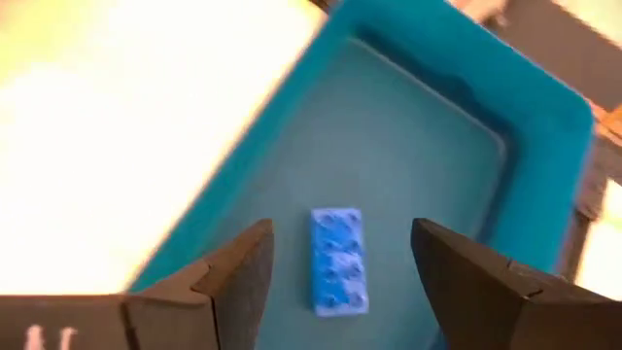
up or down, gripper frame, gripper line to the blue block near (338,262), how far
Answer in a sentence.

Viewed through the wrist-mounted camera, the blue block near (338,262) is displaced vertically from the gripper's boresight by 5.6 cm down.

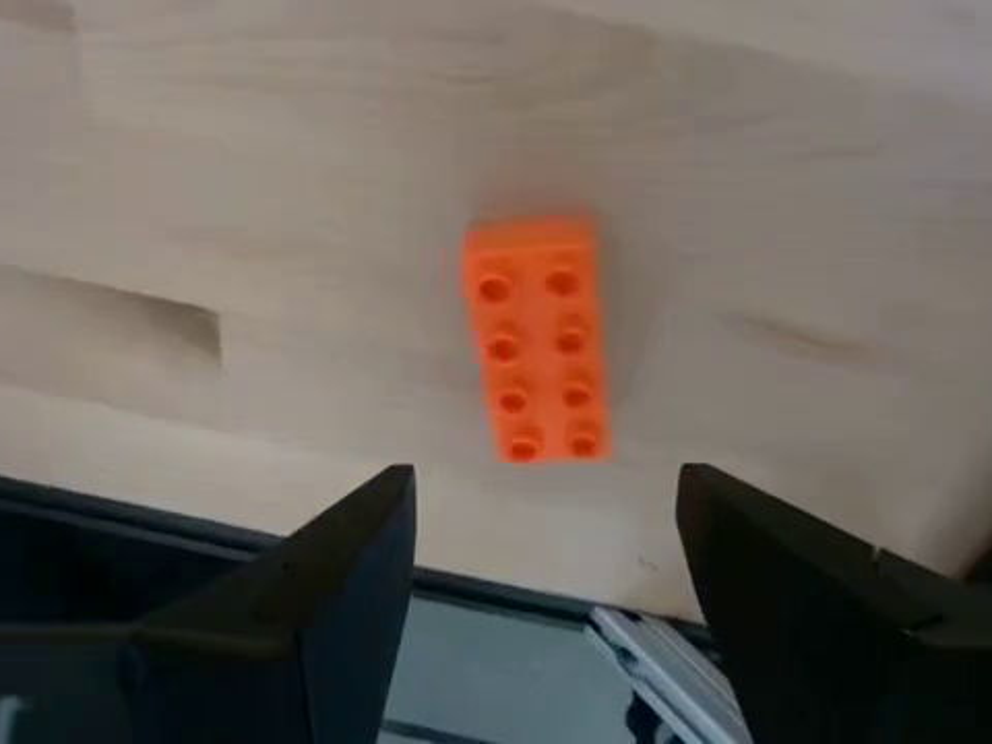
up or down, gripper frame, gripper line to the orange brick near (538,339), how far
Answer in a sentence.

Viewed through the wrist-mounted camera, the orange brick near (538,339) is displaced vertically from the gripper's boresight by 0.7 cm up.

